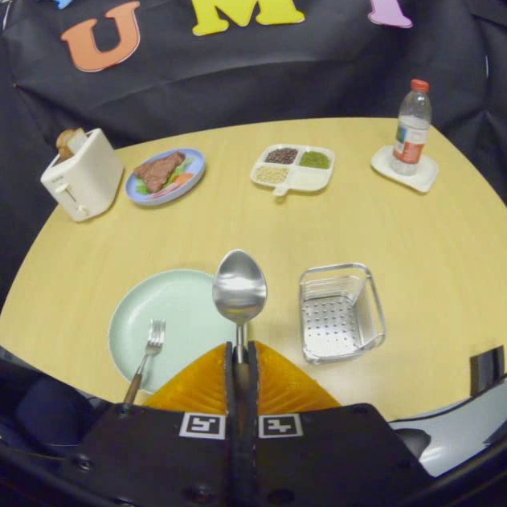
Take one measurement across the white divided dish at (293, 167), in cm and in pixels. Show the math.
Real size ≈ 16.1 cm
Edge pixels: (252, 169), (332, 172)
Apparent size = √((332 − 252)² + (172 − 169)²) = 80 px
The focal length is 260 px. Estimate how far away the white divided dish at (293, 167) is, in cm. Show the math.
Distance = focal length × real size / apparent size = 260 × 16.1 / 80 = 52.3 cm
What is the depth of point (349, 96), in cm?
70.1
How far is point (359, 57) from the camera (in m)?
0.57
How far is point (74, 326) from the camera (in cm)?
34.7
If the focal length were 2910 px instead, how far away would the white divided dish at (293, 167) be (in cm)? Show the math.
Distance = focal length × real size / apparent size = 2910 × 16.1 / 80 = 585.6 cm
